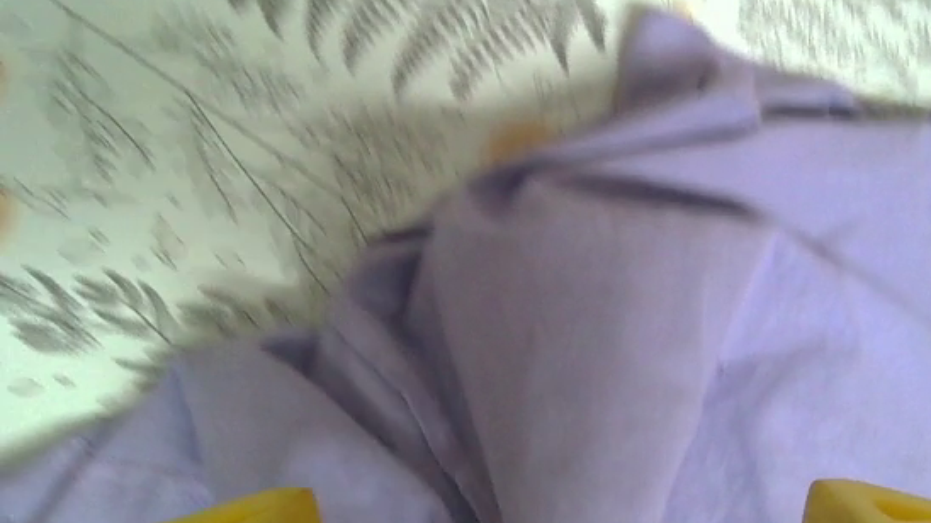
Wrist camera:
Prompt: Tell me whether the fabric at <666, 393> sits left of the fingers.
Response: no

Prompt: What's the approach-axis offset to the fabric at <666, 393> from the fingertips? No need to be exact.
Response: 0.06 meters

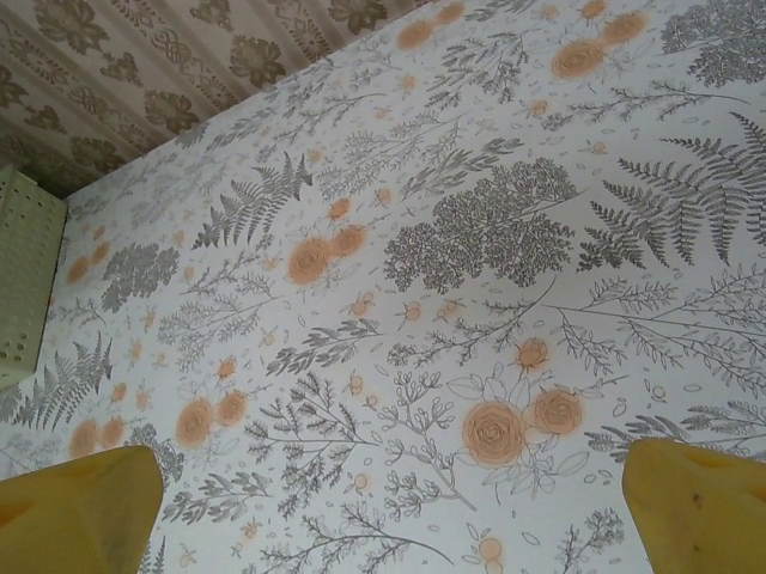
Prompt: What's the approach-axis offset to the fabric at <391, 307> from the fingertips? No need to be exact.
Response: 0.25 meters

